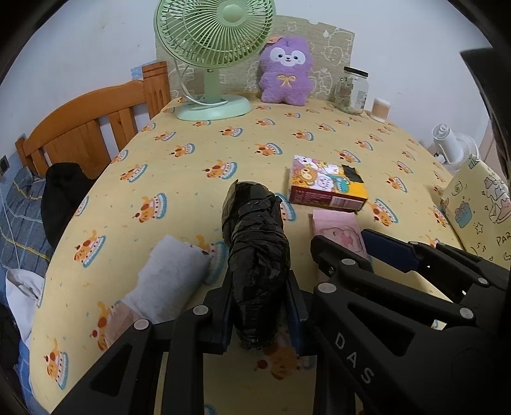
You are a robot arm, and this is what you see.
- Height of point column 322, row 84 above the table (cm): 5.7
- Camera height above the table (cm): 12.2
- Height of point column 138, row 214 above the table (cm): 0.0
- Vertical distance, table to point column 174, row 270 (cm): 2.0
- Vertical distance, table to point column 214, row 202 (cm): 0.0
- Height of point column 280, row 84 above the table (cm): 5.4
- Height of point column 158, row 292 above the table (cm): 1.9
